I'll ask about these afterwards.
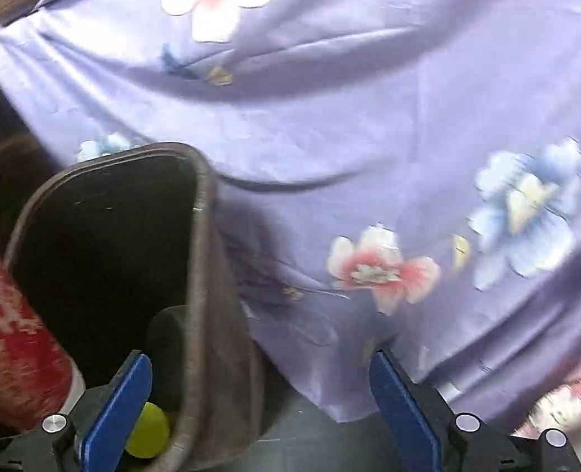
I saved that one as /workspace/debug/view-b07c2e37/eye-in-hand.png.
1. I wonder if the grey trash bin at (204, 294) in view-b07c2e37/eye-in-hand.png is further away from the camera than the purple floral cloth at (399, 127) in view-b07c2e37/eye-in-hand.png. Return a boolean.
False
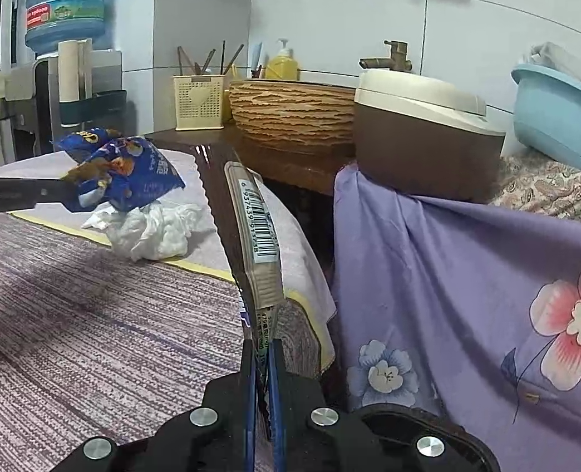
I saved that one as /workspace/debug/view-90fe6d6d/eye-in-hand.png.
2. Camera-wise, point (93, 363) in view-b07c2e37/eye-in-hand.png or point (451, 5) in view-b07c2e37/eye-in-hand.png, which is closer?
Point (451, 5) in view-b07c2e37/eye-in-hand.png, I think.
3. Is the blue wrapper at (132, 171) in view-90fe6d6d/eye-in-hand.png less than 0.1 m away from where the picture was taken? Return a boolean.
False
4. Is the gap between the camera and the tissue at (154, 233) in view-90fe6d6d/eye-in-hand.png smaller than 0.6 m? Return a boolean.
True
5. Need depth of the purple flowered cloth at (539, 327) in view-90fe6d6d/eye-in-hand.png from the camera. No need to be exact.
Close to 0.33 m.
